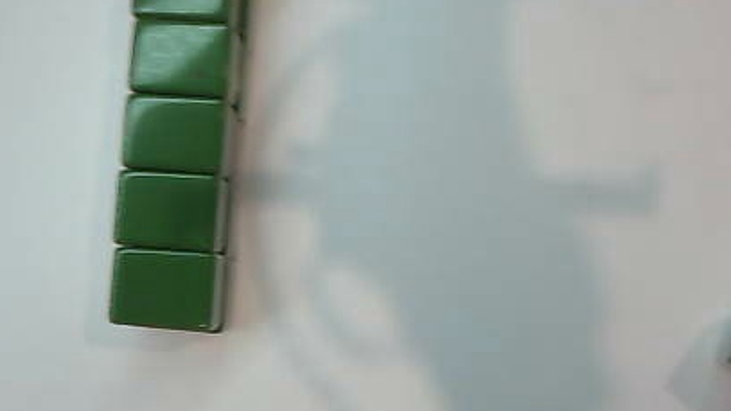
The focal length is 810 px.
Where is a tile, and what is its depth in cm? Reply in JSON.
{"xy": [166, 210], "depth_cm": 34.4}
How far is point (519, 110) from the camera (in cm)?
37.8
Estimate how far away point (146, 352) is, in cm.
38.4
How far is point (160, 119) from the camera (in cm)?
34.9
